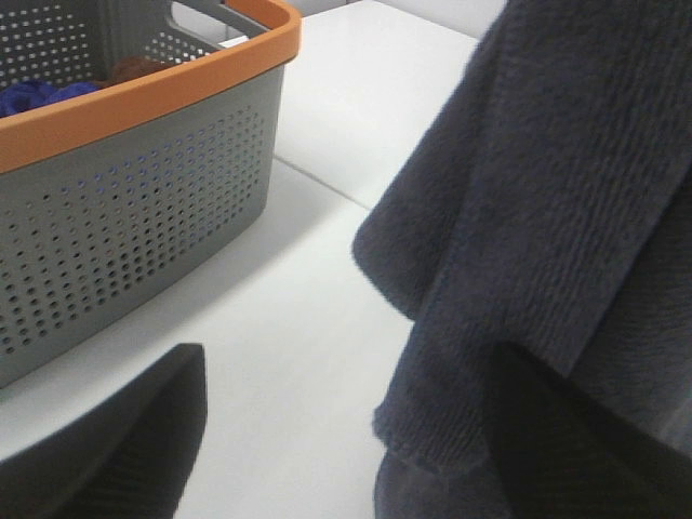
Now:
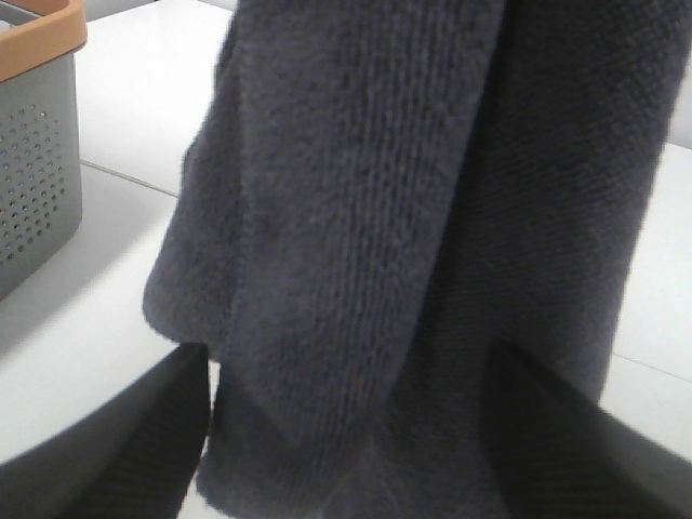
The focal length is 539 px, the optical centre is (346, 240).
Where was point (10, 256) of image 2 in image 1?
[209, 233]
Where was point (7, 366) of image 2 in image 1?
[194, 325]
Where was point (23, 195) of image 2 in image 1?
[228, 182]
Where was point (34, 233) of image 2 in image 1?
[229, 214]
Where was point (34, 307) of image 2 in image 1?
[220, 278]
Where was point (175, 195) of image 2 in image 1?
[345, 194]
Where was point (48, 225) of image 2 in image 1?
[240, 209]
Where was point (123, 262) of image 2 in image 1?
[294, 250]
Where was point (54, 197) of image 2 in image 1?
[249, 185]
